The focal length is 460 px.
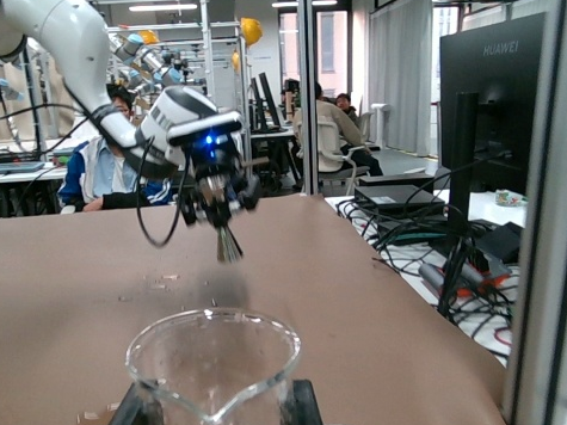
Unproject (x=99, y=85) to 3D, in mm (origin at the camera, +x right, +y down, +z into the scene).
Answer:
(-310, -215, 768)

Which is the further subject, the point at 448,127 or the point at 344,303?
the point at 448,127

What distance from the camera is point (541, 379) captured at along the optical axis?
0.420 m

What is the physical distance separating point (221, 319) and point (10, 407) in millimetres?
509

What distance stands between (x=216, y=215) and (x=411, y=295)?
353 millimetres

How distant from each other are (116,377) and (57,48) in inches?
20.94

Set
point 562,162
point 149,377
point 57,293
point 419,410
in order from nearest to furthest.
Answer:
point 149,377 → point 562,162 → point 419,410 → point 57,293

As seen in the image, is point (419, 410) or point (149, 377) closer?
point (149, 377)

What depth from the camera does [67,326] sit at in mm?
712

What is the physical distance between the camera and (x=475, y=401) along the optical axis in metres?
0.511

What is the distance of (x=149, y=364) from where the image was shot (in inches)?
5.65

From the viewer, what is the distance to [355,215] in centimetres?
130.3

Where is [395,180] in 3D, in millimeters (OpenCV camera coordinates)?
(354, -99, 1498)

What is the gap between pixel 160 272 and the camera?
3.035 feet

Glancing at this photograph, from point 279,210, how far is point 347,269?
506 millimetres

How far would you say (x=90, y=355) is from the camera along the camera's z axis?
62.9cm

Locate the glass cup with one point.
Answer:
(213, 416)

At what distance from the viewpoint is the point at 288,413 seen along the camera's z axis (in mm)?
135
